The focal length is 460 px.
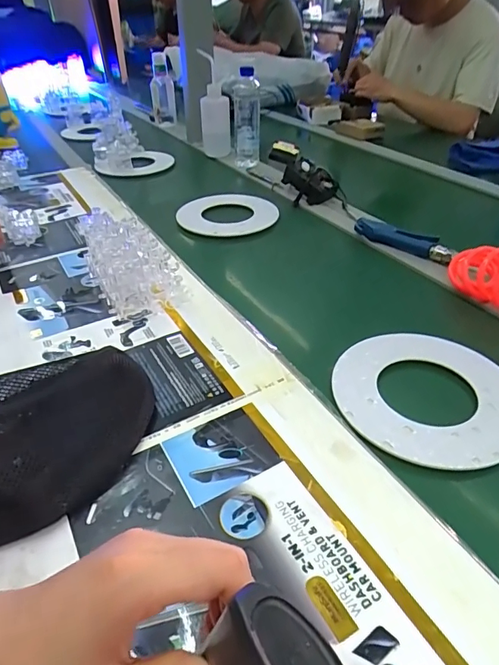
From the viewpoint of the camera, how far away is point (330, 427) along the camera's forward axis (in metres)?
0.45

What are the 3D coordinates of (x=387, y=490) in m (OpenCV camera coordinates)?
(0.117, 0.135, 0.393)

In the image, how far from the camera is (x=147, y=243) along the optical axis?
0.62 meters

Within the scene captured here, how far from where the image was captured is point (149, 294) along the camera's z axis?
606mm

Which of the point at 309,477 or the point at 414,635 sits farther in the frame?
the point at 309,477

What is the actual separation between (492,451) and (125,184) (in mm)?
1002

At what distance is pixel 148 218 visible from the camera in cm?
99.1

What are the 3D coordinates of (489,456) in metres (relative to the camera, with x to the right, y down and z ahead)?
(0.220, 0.114, 0.423)

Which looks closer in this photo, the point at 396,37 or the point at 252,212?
the point at 252,212

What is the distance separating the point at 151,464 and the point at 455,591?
0.860 feet

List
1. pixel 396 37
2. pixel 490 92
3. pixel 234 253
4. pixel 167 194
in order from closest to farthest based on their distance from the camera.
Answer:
pixel 234 253, pixel 167 194, pixel 490 92, pixel 396 37

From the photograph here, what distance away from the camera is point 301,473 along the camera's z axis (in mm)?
413

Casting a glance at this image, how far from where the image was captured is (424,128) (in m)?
1.44

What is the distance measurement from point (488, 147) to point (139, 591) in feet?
4.20

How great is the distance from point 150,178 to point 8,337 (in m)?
0.64

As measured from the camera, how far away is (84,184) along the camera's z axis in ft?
3.39

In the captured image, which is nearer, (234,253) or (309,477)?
(309,477)

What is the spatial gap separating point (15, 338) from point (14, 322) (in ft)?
0.11

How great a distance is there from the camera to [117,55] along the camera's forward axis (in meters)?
1.60

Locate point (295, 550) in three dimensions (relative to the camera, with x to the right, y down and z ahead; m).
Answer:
(0.035, 0.168, 0.356)

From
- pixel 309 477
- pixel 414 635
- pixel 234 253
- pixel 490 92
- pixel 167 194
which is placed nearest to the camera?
pixel 414 635

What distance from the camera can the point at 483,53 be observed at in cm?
127.5

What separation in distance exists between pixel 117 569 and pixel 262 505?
227 mm
